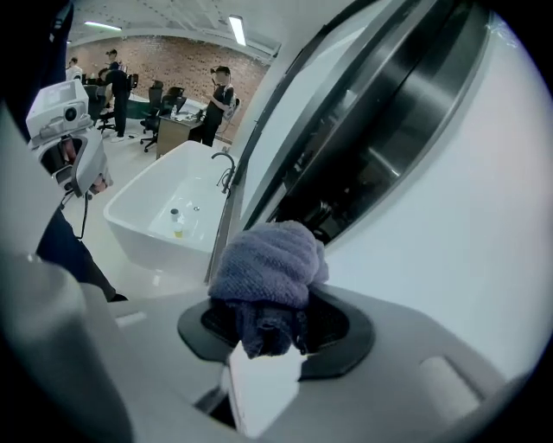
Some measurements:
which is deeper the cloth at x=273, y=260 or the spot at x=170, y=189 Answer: The more distant is the spot at x=170, y=189.
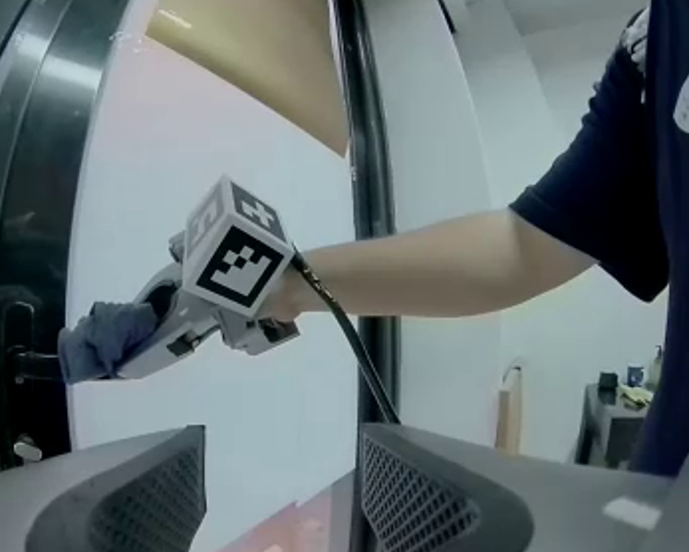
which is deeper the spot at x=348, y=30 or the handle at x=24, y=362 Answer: The more distant is the spot at x=348, y=30.
